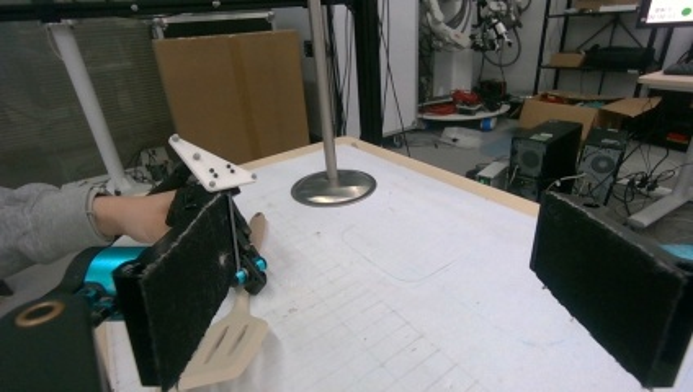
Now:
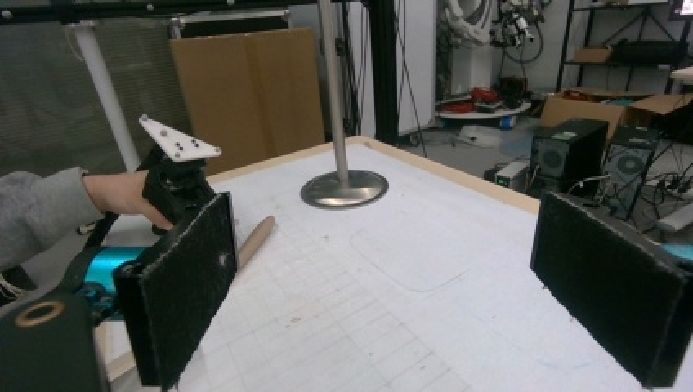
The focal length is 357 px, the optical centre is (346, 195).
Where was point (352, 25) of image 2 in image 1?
[336, 28]
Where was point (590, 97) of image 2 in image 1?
[566, 100]
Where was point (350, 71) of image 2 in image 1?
[335, 73]
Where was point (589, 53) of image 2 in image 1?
[564, 57]
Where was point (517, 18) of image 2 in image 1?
[496, 23]
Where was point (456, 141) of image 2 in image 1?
[439, 142]
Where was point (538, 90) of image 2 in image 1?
[517, 93]
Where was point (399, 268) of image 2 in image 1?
[389, 261]
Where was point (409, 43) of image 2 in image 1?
[392, 46]
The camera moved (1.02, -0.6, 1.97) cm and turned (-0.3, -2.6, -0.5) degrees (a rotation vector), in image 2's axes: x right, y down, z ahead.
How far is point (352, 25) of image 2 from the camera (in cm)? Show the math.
Same point in image 1: (336, 28)
Lens distortion: small
Corrected for the turn = (336, 28) rotated by (0.3, 2.6, 0.5) degrees = (354, 26)
Shift in x = 354 - 352 = 2 px, too small to triangulate
Depth by eye ≈ 186.6 cm
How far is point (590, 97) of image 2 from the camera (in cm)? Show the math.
Same point in image 1: (566, 100)
Lens distortion: small
Corrected for the turn = (566, 100) rotated by (0.3, 2.6, 0.5) degrees = (590, 97)
Shift in x = 590 - 590 = 0 px, too small to triangulate
Depth by eye ≈ 258.9 cm
